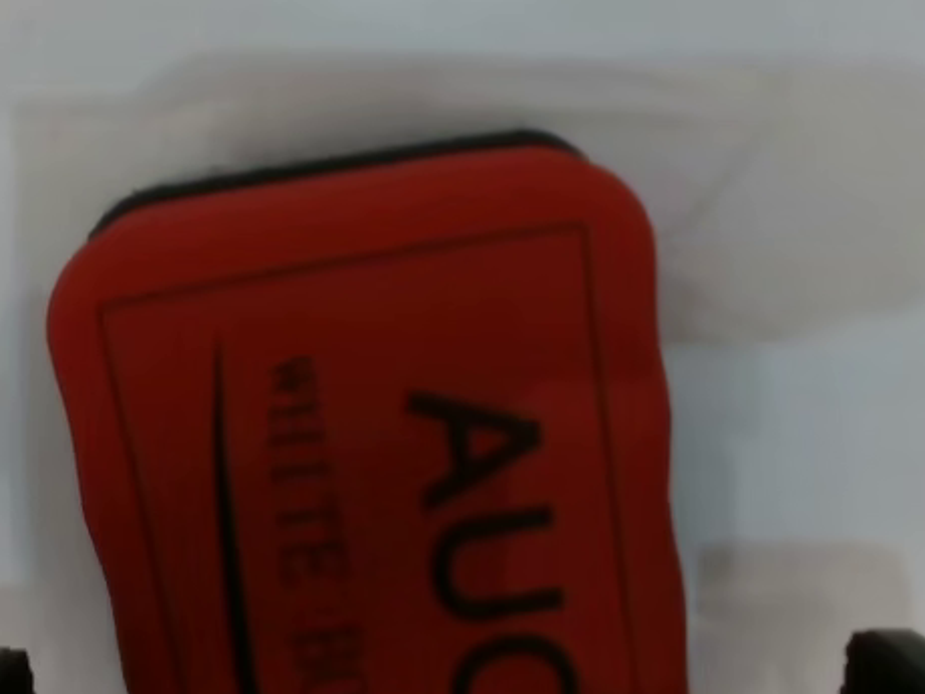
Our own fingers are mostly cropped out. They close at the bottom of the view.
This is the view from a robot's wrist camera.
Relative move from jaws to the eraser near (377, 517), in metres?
left 0.006, up 0.022, back 0.007
